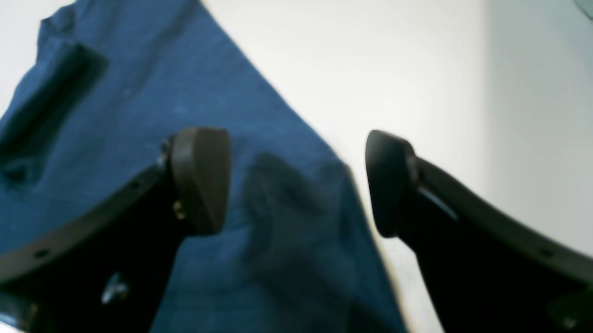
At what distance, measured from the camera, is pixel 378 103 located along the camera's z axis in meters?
0.14

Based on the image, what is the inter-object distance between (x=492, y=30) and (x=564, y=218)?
111mm

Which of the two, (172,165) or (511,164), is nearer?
(172,165)

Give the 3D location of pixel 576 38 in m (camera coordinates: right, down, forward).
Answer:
(0.164, -0.076, 0.145)

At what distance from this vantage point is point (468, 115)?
138 mm

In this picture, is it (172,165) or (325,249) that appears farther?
(325,249)

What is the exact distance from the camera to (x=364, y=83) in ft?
0.48

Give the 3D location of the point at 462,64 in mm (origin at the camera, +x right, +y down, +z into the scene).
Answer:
(95, -59, 145)

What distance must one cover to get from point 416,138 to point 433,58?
0.05 m

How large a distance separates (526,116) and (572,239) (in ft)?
0.21

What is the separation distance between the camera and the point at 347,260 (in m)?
0.13

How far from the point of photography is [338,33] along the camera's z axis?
0.510 ft

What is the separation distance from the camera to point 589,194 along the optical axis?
126 mm

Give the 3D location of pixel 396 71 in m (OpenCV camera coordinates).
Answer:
(0.058, -0.055, 0.147)

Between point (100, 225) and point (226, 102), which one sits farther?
point (226, 102)

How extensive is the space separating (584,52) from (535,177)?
3.38 inches

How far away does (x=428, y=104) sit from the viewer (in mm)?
141

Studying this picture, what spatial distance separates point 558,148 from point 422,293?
4.15 inches

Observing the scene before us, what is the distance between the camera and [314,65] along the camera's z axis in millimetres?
151

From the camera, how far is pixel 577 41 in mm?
145

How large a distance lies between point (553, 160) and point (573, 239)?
0.04 metres
